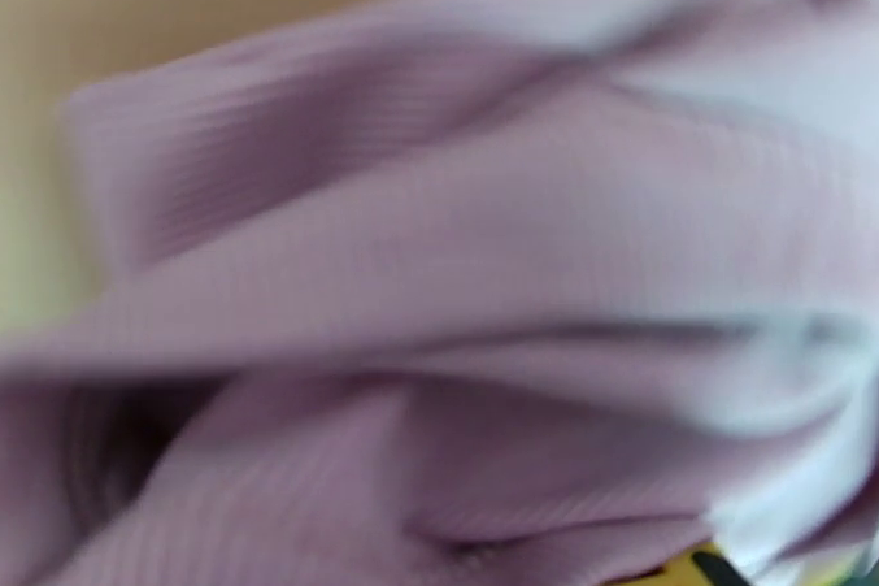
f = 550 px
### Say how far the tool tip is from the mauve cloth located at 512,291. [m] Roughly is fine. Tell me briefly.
The mauve cloth located at 512,291 is 0.05 metres away.

